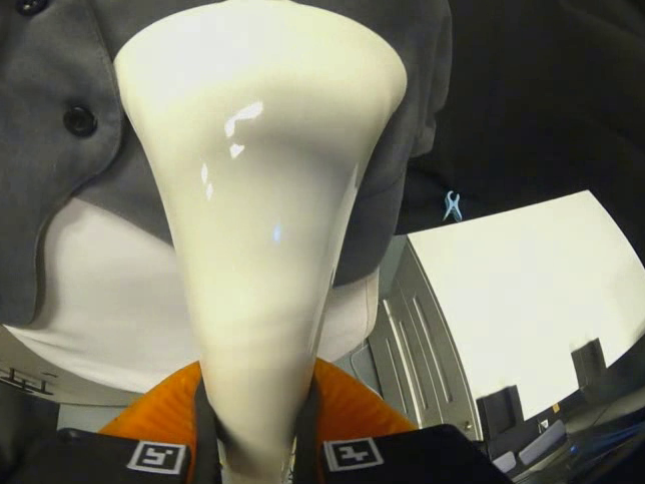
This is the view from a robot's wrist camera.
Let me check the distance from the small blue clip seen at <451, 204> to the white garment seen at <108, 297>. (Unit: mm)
1290 mm
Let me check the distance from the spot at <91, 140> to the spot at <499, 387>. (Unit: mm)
570 mm
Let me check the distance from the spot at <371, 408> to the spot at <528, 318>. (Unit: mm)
526 mm
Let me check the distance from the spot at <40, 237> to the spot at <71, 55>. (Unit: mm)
114 mm
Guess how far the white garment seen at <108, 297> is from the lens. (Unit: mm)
171 mm
